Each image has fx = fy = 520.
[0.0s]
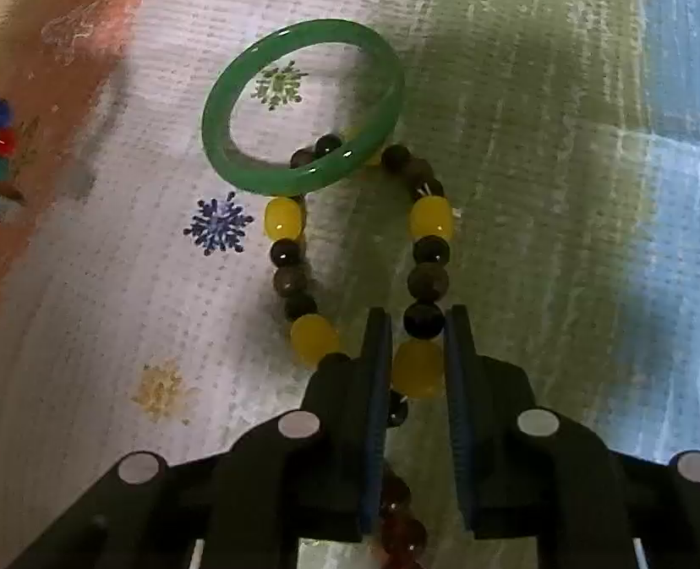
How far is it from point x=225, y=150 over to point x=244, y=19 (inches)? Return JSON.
{"estimate_in": 2.4}
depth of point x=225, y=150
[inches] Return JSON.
{"estimate_in": 7.0}
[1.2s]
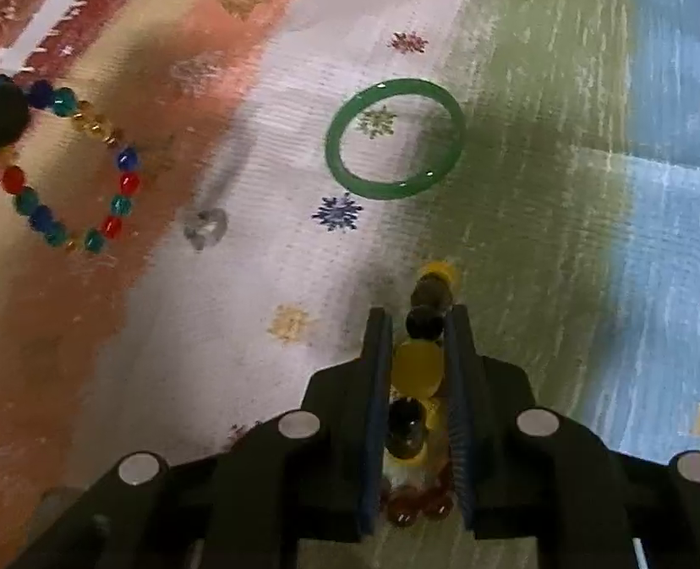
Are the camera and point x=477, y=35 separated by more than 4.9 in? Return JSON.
{"estimate": true}
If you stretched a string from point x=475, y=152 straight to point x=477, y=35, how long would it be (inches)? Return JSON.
{"estimate_in": 3.4}
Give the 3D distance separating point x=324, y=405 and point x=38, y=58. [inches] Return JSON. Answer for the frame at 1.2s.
{"estimate_in": 17.6}
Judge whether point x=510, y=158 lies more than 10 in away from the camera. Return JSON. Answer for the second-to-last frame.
{"estimate": false}
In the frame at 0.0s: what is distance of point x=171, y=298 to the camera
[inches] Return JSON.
{"estimate_in": 6.6}
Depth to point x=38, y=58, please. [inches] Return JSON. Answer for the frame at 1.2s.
{"estimate_in": 14.6}
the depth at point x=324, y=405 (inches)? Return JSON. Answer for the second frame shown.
{"estimate_in": 3.7}
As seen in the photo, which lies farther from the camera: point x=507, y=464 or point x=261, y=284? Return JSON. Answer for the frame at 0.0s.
{"estimate": "point x=261, y=284"}
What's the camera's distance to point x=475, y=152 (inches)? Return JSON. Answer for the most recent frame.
{"estimate_in": 9.7}
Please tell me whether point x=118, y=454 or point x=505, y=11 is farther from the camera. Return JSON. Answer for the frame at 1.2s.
{"estimate": "point x=505, y=11"}
